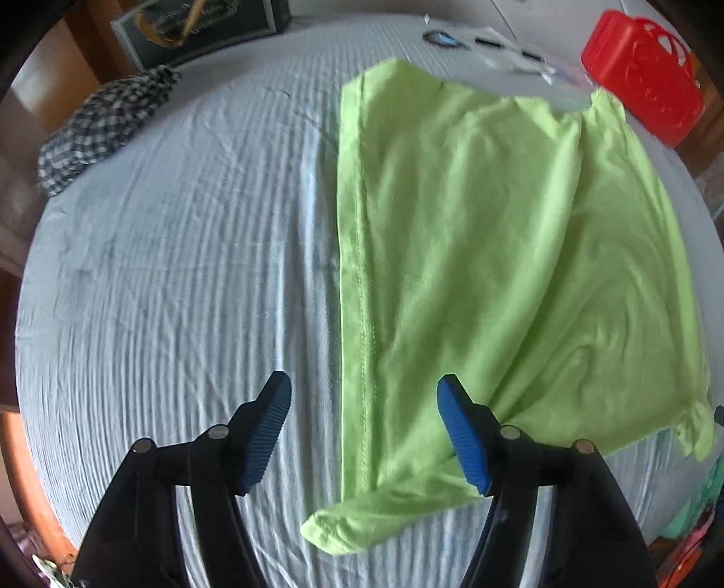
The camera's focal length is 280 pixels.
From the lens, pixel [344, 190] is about 179 millimeters away.
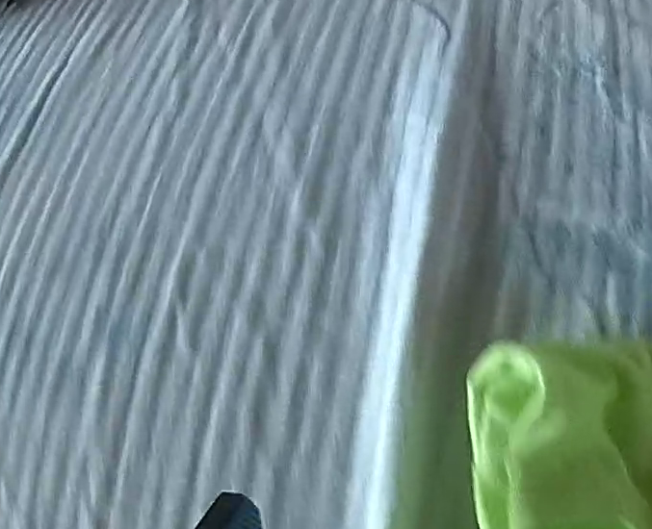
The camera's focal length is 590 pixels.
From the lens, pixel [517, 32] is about 228 millimeters away.
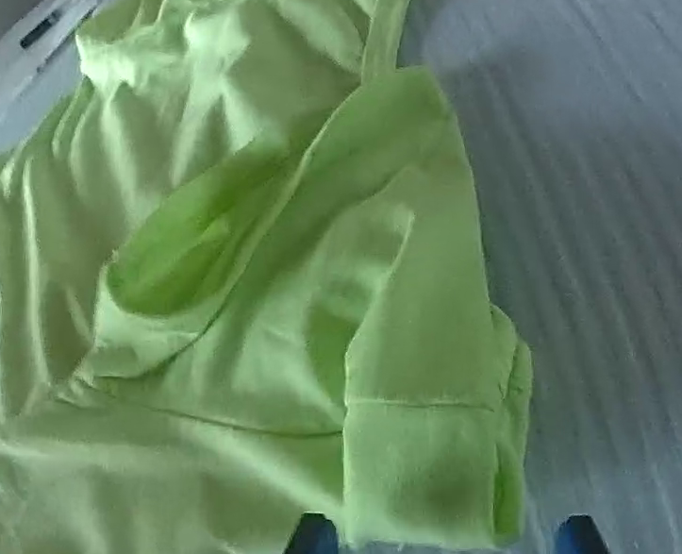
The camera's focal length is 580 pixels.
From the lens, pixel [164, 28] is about 323 millimeters away.
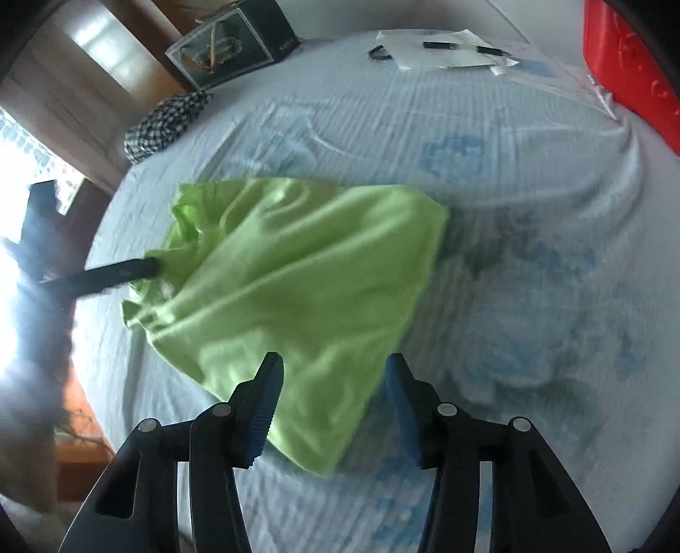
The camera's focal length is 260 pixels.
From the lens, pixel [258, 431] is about 77 millimeters away.
